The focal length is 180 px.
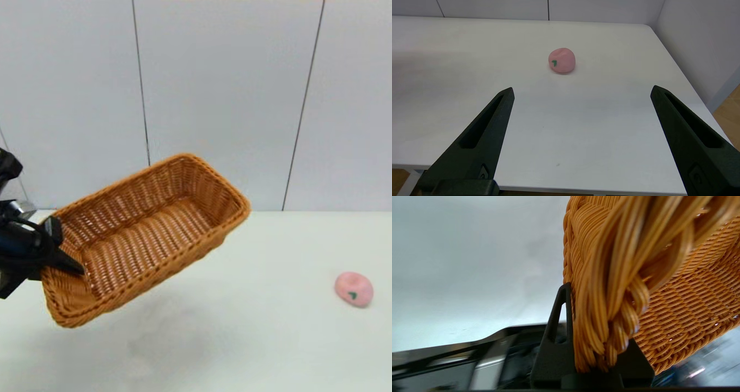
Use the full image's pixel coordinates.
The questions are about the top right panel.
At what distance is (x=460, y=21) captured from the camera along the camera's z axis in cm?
66.6

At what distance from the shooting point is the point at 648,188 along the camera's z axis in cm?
23.5

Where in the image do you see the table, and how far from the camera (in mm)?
[471, 82], 398 mm

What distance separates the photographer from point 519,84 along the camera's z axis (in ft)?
1.296

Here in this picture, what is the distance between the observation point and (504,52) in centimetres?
49.6

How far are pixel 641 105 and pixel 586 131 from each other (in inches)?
5.02

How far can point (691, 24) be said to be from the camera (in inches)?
18.03

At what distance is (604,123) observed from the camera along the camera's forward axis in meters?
0.316

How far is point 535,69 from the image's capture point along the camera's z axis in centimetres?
44.0

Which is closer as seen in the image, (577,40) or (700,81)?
(700,81)

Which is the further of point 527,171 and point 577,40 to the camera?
point 577,40

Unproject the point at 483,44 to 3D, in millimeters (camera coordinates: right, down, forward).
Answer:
(-245, -160, 533)

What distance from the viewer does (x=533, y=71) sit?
43.2 centimetres

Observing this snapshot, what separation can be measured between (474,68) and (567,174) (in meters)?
0.346

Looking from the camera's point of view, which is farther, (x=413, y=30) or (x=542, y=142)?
(x=413, y=30)

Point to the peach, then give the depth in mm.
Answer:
(561,60), 409 mm

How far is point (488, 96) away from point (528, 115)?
0.103 m

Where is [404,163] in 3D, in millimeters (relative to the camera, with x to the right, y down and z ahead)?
(-232, 95, 256)

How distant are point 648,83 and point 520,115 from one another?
28.6 centimetres
